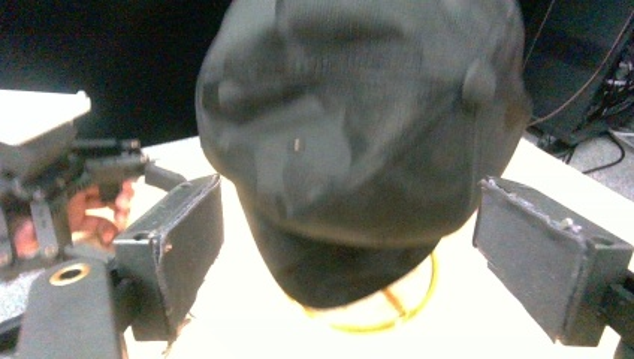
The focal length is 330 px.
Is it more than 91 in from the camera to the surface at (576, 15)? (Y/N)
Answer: N
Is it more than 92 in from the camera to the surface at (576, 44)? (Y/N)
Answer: N
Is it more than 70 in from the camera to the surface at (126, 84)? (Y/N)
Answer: N
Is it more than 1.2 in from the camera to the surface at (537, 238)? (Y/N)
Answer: Y
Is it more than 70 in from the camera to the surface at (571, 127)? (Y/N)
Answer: N
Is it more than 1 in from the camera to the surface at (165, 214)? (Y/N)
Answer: Y
